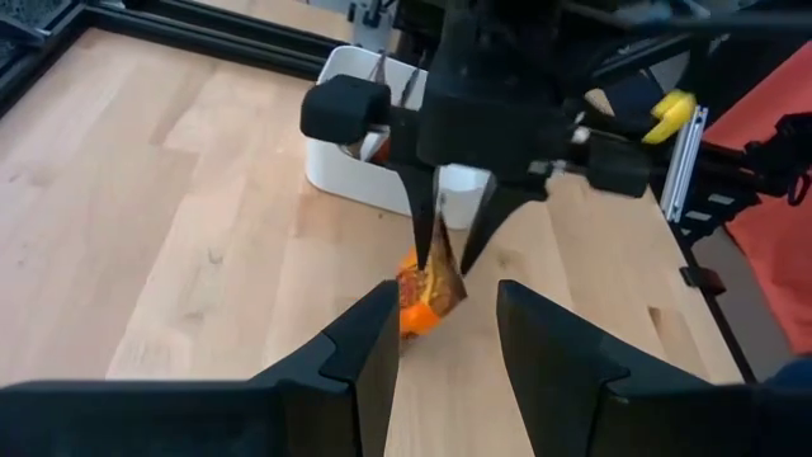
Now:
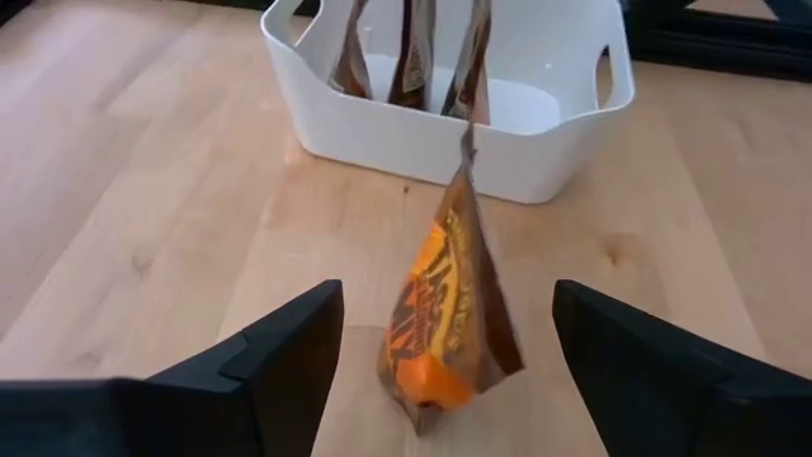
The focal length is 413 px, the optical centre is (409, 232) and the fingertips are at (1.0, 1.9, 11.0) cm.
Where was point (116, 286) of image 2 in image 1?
[201, 272]
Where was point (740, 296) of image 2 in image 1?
[569, 288]
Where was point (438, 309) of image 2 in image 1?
[422, 283]
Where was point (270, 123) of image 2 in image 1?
[285, 164]
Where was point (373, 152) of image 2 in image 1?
[362, 192]
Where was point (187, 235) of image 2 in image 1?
[241, 241]
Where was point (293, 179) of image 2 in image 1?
[307, 205]
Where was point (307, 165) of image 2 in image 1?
[315, 196]
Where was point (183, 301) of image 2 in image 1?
[248, 283]
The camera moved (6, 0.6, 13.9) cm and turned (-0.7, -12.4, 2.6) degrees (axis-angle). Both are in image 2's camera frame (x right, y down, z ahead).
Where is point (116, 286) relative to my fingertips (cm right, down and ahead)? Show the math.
Same point in image 1: (201, 272)
Lens distortion: small
Without the rotation = (201, 272) rotated by (0.7, 12.4, -2.6) degrees = (305, 271)
Disparity in x = 305 − 116 = 189 px
Pixels from centre = 305 − 409 = -104 px
Depth = (focal length × move right − pixels from centre × move ahead) ÷ disparity = (413 × 6 − (-104) × 13.9) ÷ 189 = (2478 − (-1445.6)) ÷ 189 = 3923.6 ÷ 189 = 20.8 cm
Right of the camera ≈ -15.0 cm
Down from the camera ≈ 2.7 cm
From the fingertips = (right, down, depth) − fingertips = (-15.0, 2.7, 20.8) − (1.0, 1.9, 11.0) = (-16.0, 0.8, 9.8) cm
Between the fingers? no
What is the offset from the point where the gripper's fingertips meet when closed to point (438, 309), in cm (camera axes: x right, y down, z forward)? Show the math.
Same point in image 1: (422, 283)
Lens distortion: small
Without the rotation = (422, 283) rotated by (0.7, 12.4, -2.6) degrees = (516, 277)
Disparity in x = 516 − 438 = 78 px
Pixels from centre = 516 − 409 = 107 px
Depth = (focal length × move right − pixels from centre × move ahead) ÷ disparity = (413 × 6 − 107 × 13.9) ÷ 78 = (2478 − 1487.3) ÷ 78 = 990.7 ÷ 78 = 12.7 cm
Right of the camera = (x − centre x) × depth ÷ focal length = (438 − 409) × 12.7 ÷ 413 = 0.9 cm
Down from the camera = (y − centre y) × depth ÷ focal length = (309 − 232) × 12.7 ÷ 413 = 2.4 cm
From the fingertips = (right, down, depth) − fingertips = (0.9, 2.4, 12.7) − (1.0, 1.9, 11.0) = (-0.1, 0.5, 1.7) cm
Between the fingers? maybe
